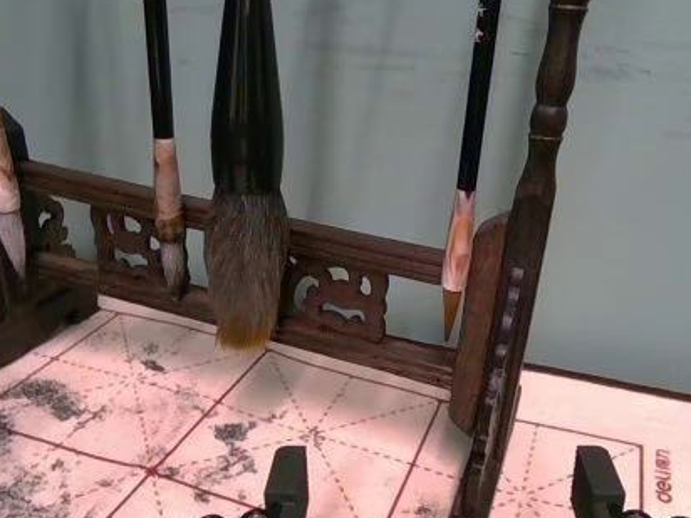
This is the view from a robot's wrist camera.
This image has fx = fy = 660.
Need the closer of the point at (581, 44) and the point at (111, 62) to the camera. -> The point at (581, 44)
Need the closer of the point at (670, 61) and the point at (101, 39) to the camera. -> The point at (670, 61)
Need the closer of the point at (413, 148) and the point at (297, 465) to the camera. -> The point at (297, 465)
Does the gap between the lens and the point at (183, 321) exceed 200 mm? Write 1 for yes and 0 for no. -> 1
Report the point-to-point distance between the point at (581, 44) and the point at (297, 465). -> ~238 mm
